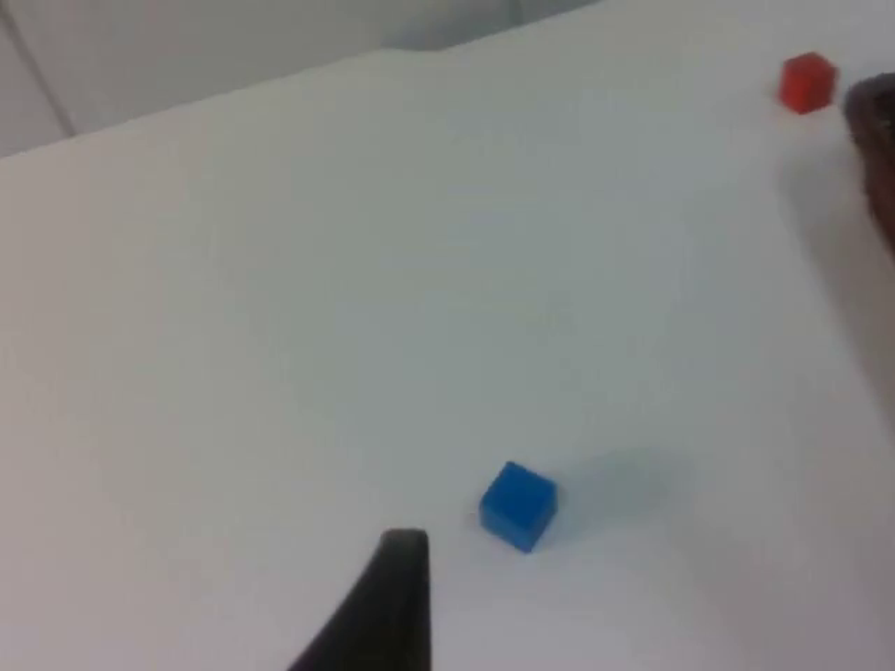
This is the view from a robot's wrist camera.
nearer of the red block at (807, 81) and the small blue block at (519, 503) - the small blue block
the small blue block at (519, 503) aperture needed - 36 millimeters
